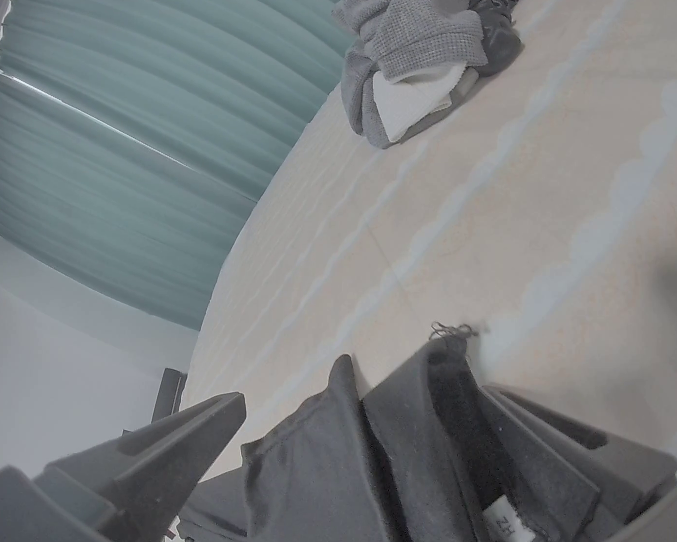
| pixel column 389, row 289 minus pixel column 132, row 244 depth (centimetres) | -147.9 |
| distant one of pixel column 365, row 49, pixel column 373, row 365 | pixel column 365, row 49 |
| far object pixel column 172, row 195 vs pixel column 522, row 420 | pixel column 172, row 195 |
